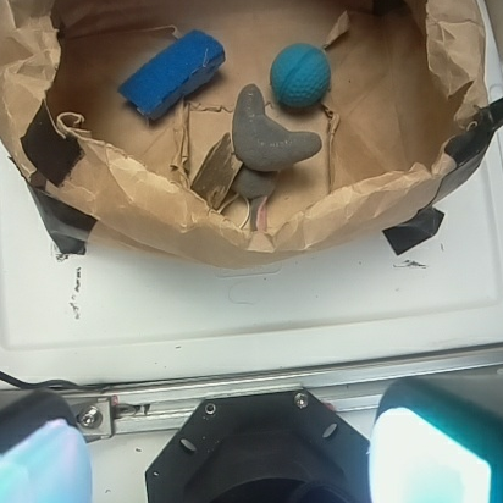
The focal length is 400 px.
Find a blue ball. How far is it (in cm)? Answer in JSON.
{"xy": [299, 75], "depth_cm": 25.3}
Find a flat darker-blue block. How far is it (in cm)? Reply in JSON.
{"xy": [171, 72], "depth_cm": 26.3}
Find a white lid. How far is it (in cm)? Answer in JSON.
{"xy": [246, 311], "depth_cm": 27.9}
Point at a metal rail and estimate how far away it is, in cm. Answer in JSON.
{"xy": [331, 385], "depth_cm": 27.4}
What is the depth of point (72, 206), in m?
0.18
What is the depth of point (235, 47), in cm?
29.1
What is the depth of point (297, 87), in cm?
25.7
